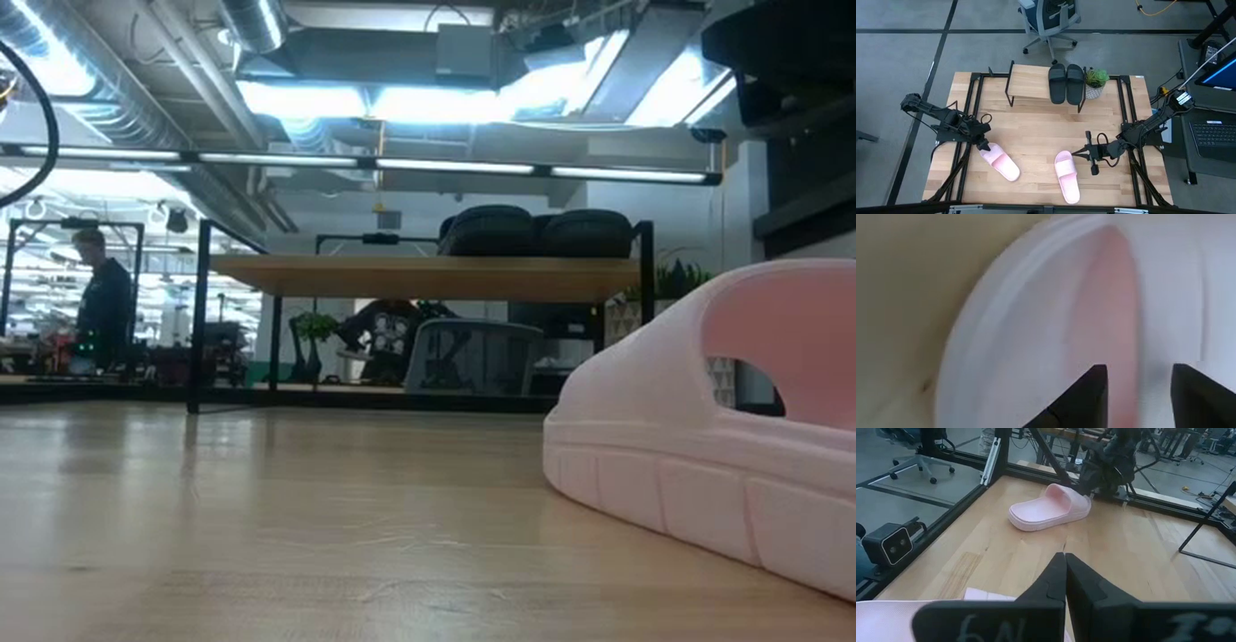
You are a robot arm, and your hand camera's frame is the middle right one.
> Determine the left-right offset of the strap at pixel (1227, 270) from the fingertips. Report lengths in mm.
33 right
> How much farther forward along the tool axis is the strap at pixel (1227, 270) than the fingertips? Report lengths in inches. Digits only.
0.7
